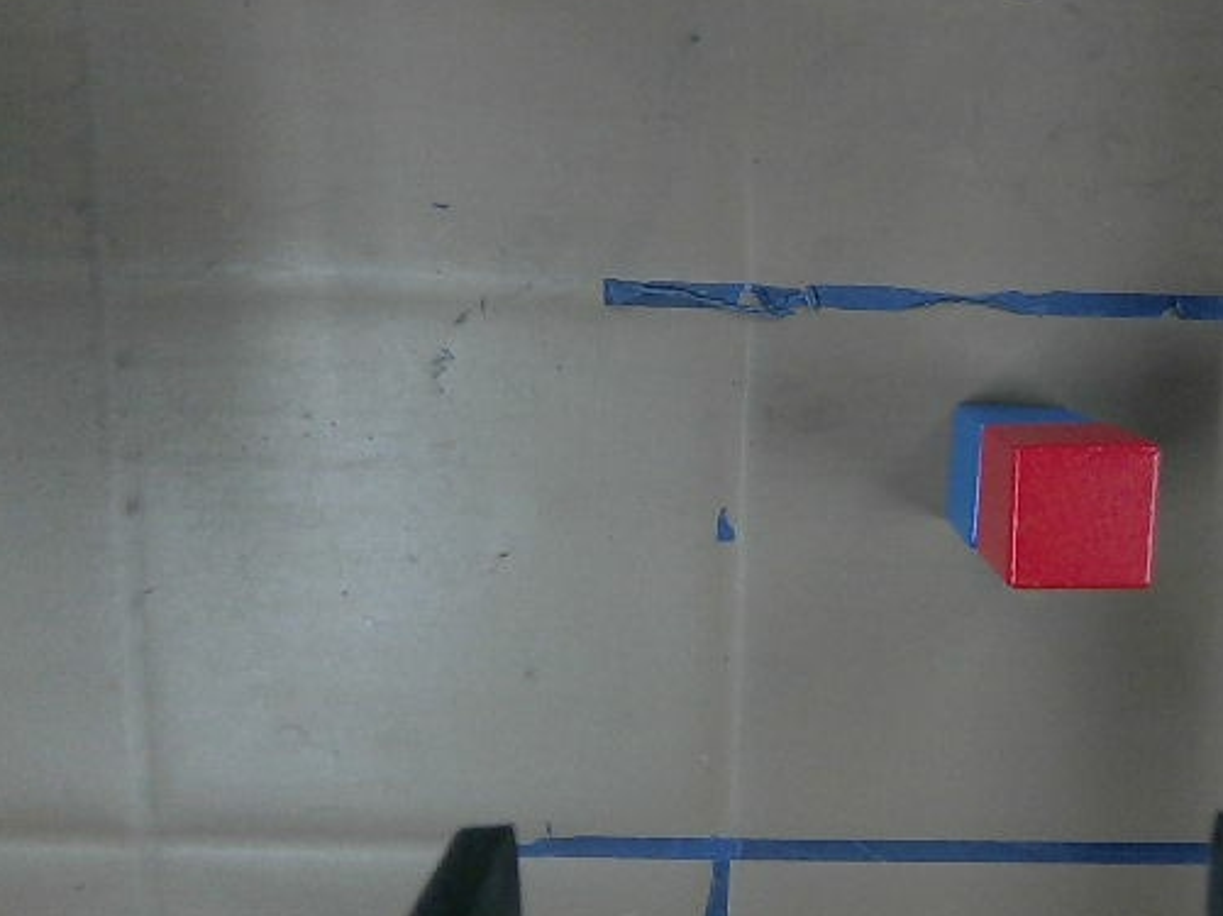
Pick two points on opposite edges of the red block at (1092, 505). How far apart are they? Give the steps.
True size ≈ 6.0 cm
Opposite edges: (980, 505), (1155, 505)
Size in the image = 1155 − 980 = 175 px
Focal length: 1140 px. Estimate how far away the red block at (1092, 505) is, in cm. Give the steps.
Depth = focal length × true size ÷ size in the image = 1140 × 6.0 ÷ 175 = 39.1 cm
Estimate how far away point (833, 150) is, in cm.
44.6
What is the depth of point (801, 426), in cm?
46.4
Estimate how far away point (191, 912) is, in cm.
49.0
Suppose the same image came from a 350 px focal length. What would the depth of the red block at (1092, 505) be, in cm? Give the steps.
Depth = focal length × true size ÷ size in the image = 350 × 6.0 ÷ 175 = 12.0 cm
